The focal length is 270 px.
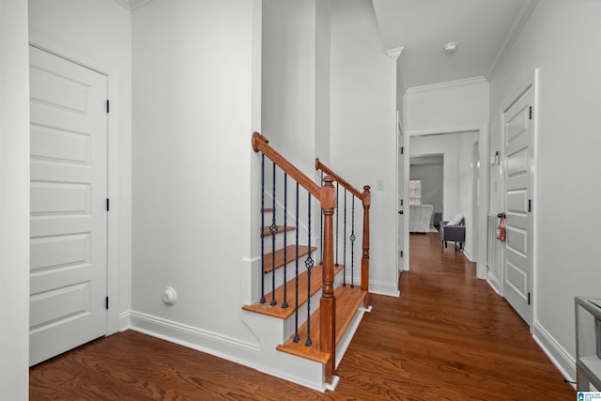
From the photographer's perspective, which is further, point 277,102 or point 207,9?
point 277,102

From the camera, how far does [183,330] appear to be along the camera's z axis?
6.13 feet

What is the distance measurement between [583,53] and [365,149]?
1.73 metres

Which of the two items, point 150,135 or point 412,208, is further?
point 412,208

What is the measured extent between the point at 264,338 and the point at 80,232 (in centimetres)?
142

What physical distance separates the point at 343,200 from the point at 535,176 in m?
1.67

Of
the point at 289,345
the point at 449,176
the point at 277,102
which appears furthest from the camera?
the point at 449,176

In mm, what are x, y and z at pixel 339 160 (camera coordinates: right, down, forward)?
(445, -462, 3131)

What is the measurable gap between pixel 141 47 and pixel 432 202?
10509 mm

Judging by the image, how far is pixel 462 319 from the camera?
229 centimetres

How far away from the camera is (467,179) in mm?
5391

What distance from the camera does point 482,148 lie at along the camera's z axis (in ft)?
11.5

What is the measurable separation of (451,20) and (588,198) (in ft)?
5.92

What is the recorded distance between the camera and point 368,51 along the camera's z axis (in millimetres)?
2934

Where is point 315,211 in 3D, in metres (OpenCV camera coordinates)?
(0.14, 0.10, 2.51)

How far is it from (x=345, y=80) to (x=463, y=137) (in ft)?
12.5

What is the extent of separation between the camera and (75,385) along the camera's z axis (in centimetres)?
147

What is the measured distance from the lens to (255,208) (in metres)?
1.68

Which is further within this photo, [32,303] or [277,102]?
[277,102]

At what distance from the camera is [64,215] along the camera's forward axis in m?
1.76

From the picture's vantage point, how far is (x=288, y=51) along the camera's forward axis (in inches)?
99.5

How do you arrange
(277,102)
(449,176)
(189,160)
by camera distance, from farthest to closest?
1. (449,176)
2. (277,102)
3. (189,160)

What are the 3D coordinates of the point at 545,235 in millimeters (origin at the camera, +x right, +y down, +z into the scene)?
(1731, 246, 1938)
